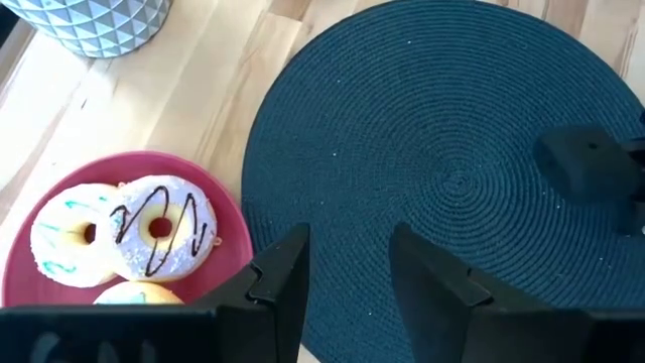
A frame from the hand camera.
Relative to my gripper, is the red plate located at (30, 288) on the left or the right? Left.
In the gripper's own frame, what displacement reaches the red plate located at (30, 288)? Left: 9.8 inches / down: 4.5 inches / forward: 4.7 inches.
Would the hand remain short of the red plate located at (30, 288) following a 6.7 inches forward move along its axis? No.
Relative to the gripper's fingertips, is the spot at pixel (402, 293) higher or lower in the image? Lower.
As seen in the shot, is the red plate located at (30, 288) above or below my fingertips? Below.
